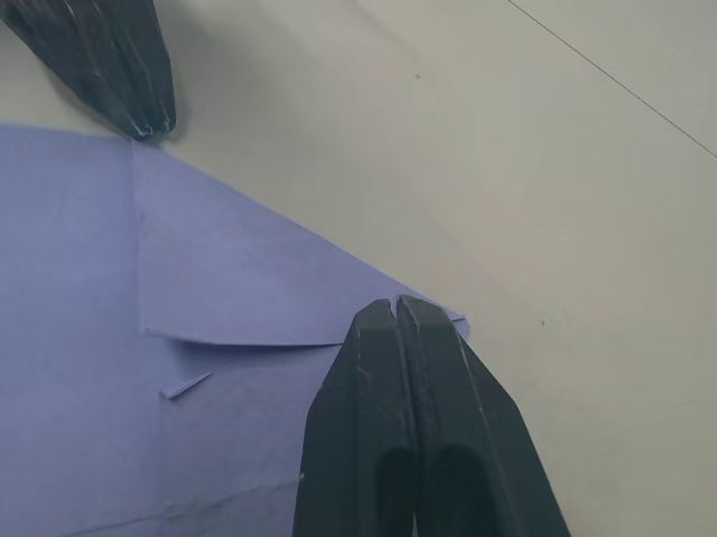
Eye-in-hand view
How far into the scene is the point at column 463, row 424, counting from the camera?
=> 60 mm
Distance to the point at column 173, row 97 exceeds distance to the point at column 252, row 417 by how much?
=> 40 mm
From this vantage point, how far off is the point at column 272, row 285?
=> 105 mm
Find the depth of the point at column 47, row 63.
=> 115 mm
How far would I have to move to get from the point at column 272, row 285 to the point at column 85, row 220 in a straight line?
=> 48 mm
The point at column 47, row 63 to the point at column 463, row 424, how far?
=> 135 mm
Checking: how far is the point at column 85, row 220 from my camera right now?
=> 104 mm
